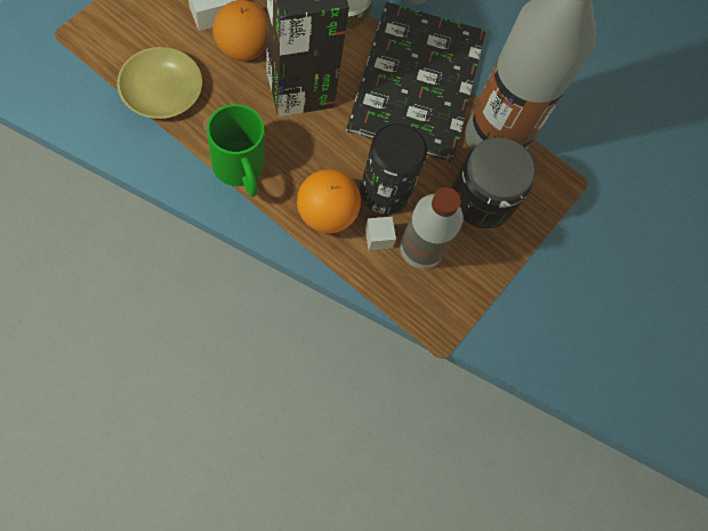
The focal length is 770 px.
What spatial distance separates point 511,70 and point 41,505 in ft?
4.26

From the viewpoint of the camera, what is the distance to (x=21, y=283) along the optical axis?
1.73m

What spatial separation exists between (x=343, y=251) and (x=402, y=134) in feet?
0.56

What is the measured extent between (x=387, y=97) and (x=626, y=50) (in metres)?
0.37

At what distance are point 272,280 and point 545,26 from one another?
43.50 inches

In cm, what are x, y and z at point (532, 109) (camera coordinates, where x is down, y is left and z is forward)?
(-18.3, -20.9, 90.3)

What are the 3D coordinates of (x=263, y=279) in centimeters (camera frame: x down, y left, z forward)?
(3.2, 21.3, 179.4)

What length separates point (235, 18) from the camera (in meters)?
0.99

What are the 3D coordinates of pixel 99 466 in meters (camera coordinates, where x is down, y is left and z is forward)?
(0.424, 0.537, 1.611)

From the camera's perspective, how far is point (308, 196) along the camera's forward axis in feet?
3.01

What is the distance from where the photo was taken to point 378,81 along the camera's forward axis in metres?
1.05

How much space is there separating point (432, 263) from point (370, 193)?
0.12 metres

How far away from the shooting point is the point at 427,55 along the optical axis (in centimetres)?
107.3

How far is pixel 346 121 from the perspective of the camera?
103.3 centimetres

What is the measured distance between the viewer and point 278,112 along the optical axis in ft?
3.32

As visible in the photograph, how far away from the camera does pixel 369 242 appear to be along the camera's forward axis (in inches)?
37.77

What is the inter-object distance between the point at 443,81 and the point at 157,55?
15.34 inches

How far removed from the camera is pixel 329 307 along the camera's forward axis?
1787mm
